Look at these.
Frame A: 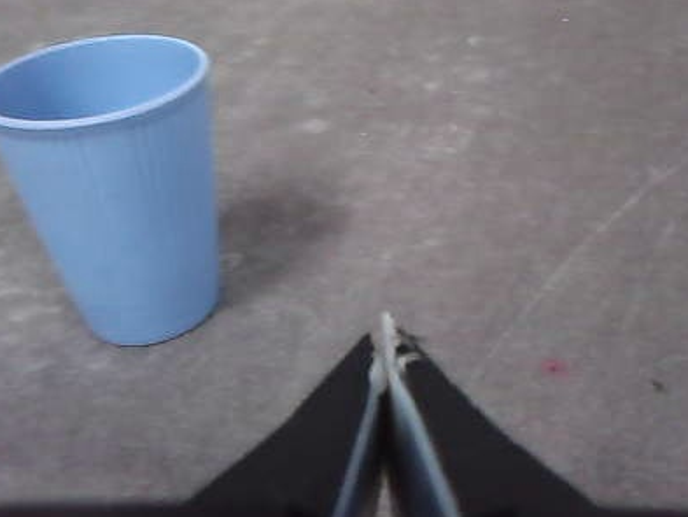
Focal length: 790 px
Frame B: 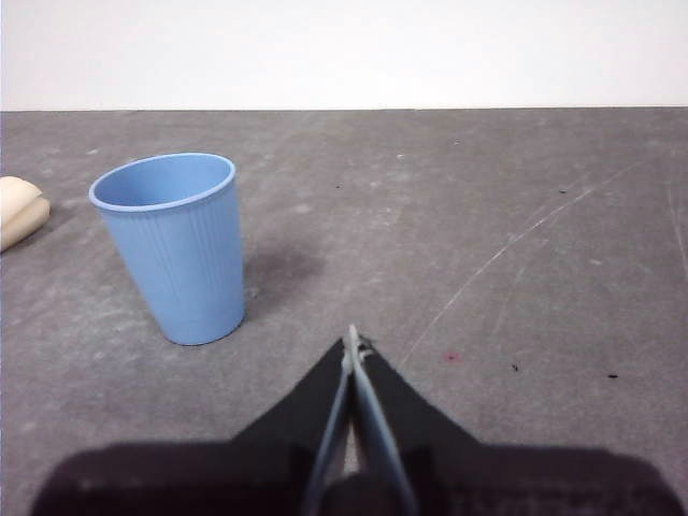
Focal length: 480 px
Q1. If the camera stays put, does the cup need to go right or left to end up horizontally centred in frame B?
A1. right

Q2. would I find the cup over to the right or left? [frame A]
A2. left

